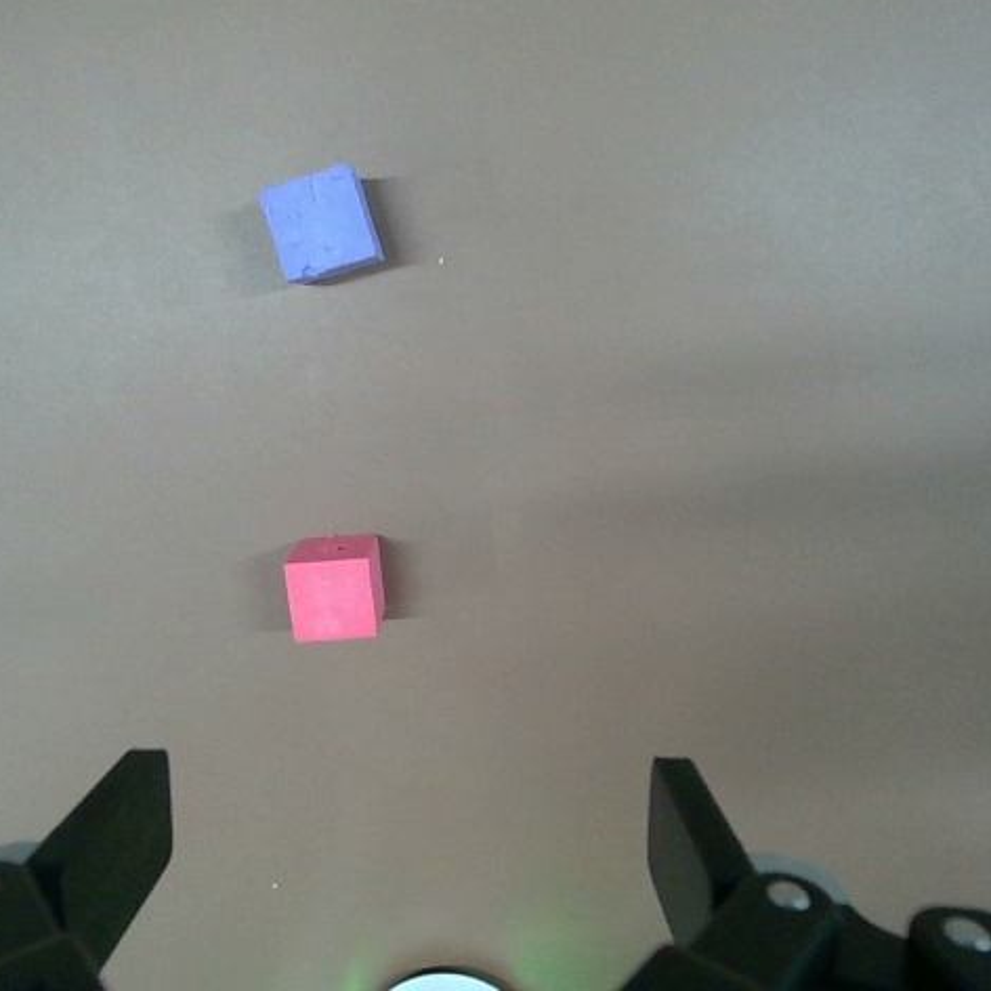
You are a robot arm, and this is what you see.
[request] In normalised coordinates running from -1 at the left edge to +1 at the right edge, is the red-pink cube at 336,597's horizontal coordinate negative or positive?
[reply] negative
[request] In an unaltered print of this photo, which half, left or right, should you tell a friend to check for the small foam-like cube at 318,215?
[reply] left
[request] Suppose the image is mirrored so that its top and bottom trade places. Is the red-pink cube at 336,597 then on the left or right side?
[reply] left
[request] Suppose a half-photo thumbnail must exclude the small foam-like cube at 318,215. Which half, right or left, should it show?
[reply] right
